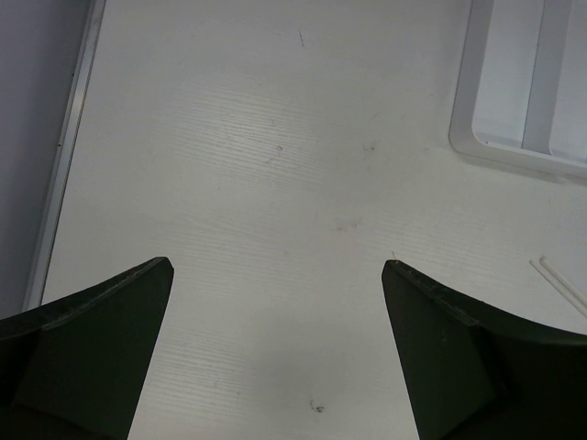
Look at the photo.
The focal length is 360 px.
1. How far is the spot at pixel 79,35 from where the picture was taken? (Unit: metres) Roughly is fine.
about 0.35 m
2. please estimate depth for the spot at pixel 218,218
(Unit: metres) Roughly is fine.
about 0.36 m
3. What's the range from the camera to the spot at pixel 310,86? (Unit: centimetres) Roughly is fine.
about 37 cm
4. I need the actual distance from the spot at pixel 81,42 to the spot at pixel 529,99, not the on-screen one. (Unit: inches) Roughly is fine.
about 19 in
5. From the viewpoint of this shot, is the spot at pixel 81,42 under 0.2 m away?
no
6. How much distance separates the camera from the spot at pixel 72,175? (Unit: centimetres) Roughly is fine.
about 34 cm
